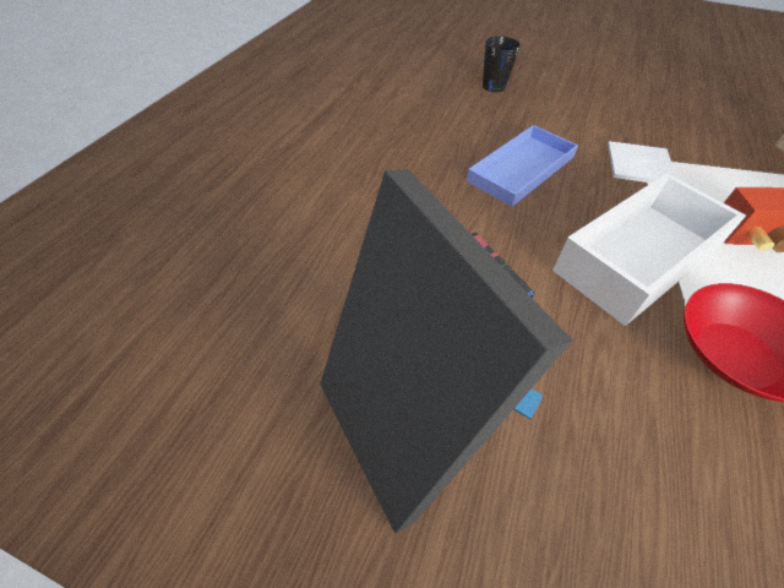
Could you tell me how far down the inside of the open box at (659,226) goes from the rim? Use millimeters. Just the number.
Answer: 44
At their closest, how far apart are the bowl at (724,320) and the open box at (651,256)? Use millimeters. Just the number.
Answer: 21
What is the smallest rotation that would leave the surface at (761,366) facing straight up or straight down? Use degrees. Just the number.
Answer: 0
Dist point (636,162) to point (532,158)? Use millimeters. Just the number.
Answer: 138
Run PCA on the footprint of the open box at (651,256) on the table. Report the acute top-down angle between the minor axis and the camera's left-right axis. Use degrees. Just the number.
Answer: 51
